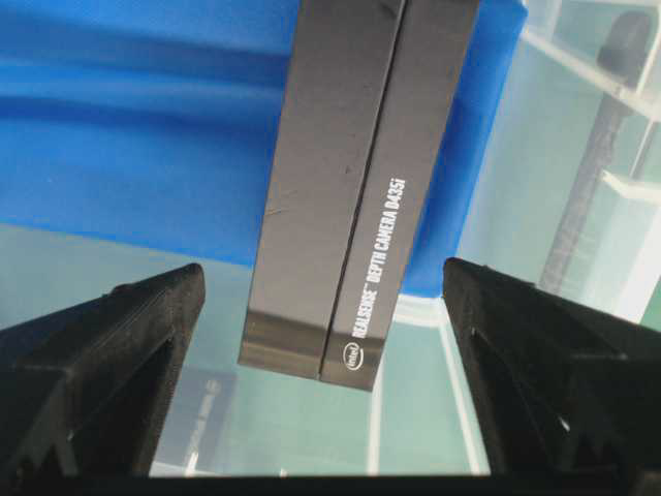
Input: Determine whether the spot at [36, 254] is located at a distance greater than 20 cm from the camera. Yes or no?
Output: Yes.
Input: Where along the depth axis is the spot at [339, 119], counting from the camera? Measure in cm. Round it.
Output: About 21 cm.
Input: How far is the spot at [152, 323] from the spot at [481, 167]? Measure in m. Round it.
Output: About 0.22 m.
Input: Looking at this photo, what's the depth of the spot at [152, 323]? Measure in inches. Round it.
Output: About 5 in.
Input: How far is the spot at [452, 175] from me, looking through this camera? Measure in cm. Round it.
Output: About 31 cm.
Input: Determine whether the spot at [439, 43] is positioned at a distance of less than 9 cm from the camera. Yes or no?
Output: No.
